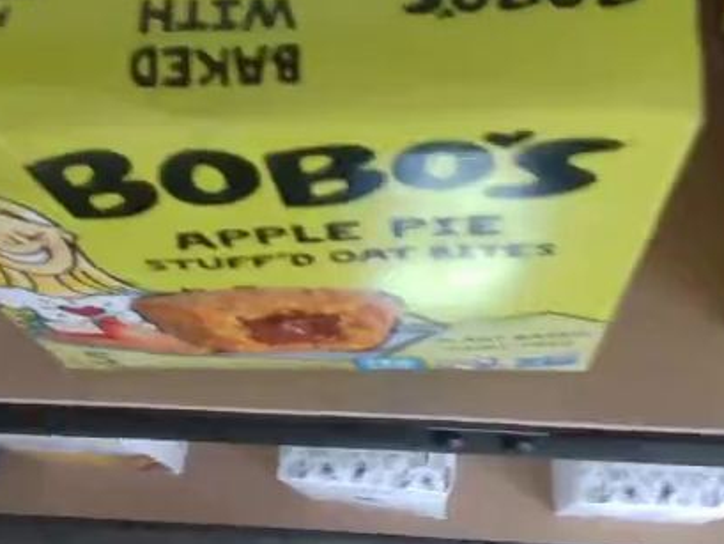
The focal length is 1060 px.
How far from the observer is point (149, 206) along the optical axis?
200 millimetres

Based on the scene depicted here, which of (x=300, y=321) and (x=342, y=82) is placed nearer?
(x=342, y=82)

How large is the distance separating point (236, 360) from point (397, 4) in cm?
14.9

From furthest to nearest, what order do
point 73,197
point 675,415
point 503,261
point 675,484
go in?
point 675,484 > point 675,415 > point 503,261 > point 73,197

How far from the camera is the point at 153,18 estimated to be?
17.8 cm

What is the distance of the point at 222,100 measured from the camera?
6.86 inches

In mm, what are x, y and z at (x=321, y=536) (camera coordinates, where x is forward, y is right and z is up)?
(1021, -39, -251)

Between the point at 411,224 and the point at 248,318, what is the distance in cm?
6.6

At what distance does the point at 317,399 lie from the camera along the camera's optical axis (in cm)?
31.4

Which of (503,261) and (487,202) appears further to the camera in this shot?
(503,261)

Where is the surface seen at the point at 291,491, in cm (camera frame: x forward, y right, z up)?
(96.3, -6.4, -19.8)

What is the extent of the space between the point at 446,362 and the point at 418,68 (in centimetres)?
14.0

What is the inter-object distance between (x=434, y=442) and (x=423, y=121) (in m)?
0.181

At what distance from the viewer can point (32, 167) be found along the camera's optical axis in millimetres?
186

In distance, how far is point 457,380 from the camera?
1.016ft

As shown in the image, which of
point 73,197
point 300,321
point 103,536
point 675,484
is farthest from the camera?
point 103,536

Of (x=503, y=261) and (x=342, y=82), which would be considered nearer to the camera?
(x=342, y=82)

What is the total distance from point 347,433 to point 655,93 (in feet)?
0.646

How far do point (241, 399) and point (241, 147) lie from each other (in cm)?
14.8

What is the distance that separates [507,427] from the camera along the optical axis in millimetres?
316

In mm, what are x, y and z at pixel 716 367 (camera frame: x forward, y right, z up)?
(306, 99, -27)

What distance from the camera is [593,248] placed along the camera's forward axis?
0.221 m

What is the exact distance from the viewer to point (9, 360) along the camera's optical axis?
12.79 inches
